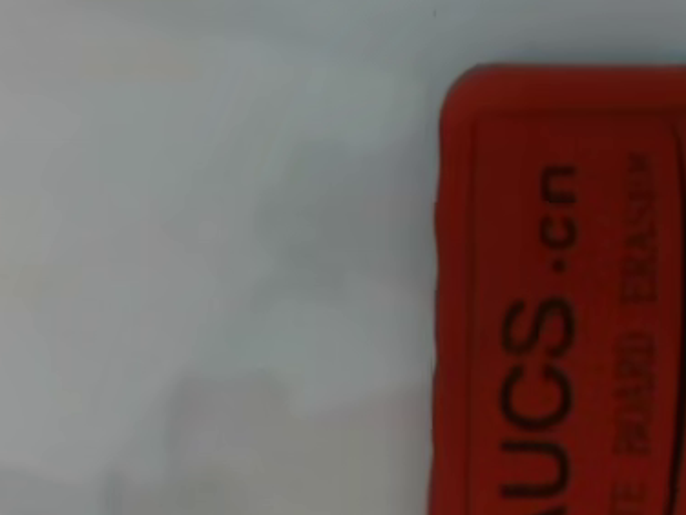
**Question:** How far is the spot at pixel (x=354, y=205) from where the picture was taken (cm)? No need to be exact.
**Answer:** Roughly 22 cm.

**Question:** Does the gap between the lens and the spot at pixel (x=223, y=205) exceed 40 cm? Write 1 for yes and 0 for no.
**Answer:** 0

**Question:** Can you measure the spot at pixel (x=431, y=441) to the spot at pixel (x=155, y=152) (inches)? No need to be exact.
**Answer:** roughly 3 in

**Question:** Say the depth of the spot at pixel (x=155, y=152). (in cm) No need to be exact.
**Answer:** Maybe 22 cm.

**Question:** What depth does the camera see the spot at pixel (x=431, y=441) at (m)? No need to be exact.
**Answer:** Approximately 0.23 m.

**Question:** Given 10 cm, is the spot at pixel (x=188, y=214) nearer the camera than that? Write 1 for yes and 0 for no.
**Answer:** 0

